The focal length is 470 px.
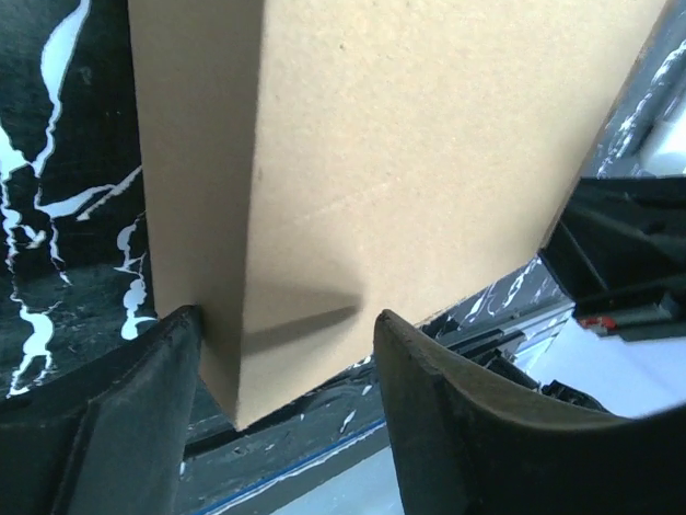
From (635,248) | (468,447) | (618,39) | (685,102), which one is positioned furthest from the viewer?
(685,102)

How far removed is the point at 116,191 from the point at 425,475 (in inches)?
4.58

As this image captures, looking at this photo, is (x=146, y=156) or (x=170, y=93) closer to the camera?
(x=170, y=93)

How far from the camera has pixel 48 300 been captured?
0.470ft

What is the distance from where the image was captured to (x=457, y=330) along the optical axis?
1.500ft

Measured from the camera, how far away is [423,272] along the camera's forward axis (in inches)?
6.97

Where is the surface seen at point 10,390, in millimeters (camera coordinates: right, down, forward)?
(-115, 46, 151)

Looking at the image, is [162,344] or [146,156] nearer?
[162,344]

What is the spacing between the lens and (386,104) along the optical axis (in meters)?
0.112

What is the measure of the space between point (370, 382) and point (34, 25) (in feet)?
1.107

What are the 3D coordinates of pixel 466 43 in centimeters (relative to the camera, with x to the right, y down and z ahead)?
(3.0, -5.3, 12.0)

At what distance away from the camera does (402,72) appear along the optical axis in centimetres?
10.9

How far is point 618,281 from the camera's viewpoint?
24.9 cm

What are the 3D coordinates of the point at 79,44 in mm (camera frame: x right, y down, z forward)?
(-66, -54, 112)

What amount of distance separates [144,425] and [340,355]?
0.085 meters

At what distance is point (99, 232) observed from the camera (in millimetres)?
143

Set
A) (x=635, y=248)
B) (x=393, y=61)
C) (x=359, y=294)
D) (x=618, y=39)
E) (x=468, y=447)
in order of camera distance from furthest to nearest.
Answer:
(x=635, y=248) → (x=618, y=39) → (x=359, y=294) → (x=393, y=61) → (x=468, y=447)

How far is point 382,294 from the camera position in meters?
0.163

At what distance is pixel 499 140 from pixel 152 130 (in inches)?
4.27

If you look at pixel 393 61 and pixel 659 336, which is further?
pixel 659 336

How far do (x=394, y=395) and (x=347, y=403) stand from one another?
264 millimetres

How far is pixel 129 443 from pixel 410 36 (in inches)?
3.96

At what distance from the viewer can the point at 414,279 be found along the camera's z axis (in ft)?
0.572
